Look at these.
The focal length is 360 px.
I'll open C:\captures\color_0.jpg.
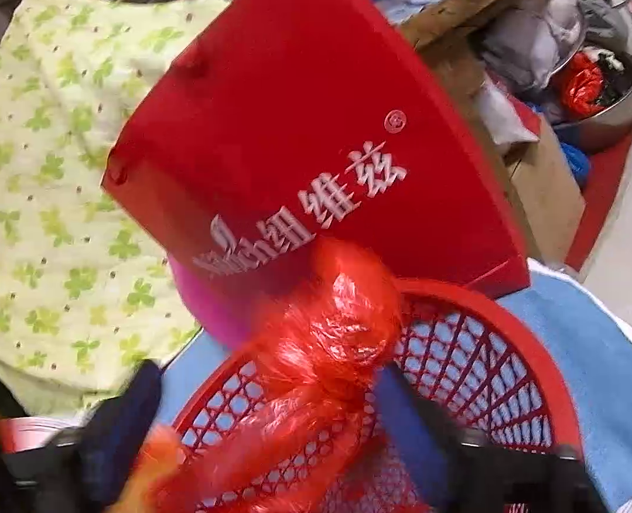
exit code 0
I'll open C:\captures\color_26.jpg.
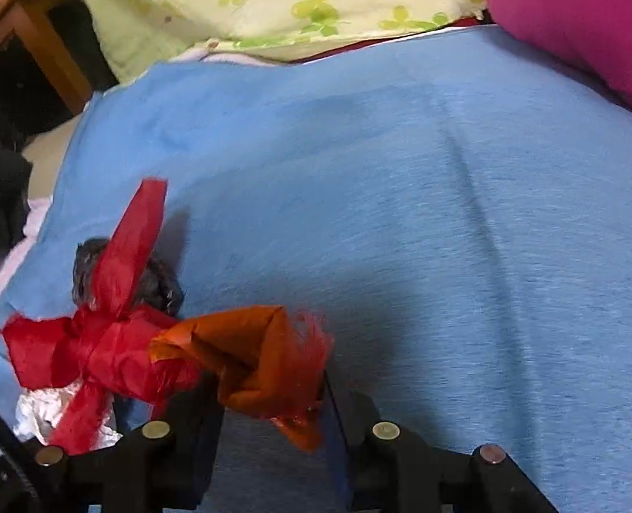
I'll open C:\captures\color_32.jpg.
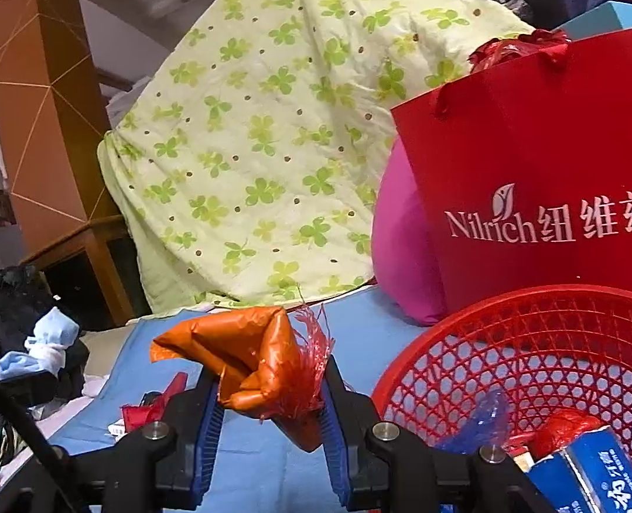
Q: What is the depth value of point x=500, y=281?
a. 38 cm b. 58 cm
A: a
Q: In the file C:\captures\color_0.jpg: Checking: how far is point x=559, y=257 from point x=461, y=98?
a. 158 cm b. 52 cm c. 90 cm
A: b
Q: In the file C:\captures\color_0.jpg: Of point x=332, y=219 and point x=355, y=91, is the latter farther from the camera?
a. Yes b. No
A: b
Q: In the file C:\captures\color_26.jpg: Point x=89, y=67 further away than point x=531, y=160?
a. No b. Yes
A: b
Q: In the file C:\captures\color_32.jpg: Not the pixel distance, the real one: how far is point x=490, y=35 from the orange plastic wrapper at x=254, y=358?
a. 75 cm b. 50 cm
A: a
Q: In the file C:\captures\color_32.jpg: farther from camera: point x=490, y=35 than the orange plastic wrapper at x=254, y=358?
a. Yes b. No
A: a
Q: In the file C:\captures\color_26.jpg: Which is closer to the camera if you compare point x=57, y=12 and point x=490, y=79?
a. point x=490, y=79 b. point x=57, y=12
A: a
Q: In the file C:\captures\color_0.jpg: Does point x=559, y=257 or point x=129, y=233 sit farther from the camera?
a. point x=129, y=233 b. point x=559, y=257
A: a
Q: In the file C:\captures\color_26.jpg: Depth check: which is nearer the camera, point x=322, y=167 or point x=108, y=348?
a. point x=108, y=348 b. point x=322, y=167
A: a
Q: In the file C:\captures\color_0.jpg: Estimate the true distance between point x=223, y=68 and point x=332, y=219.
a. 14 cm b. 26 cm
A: a
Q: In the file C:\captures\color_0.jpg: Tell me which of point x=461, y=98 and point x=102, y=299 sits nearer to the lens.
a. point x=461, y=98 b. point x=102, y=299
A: a
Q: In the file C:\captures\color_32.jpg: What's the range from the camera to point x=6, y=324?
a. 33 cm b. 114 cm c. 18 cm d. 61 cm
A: d
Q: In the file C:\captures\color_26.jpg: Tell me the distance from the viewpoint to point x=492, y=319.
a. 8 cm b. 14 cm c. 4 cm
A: b
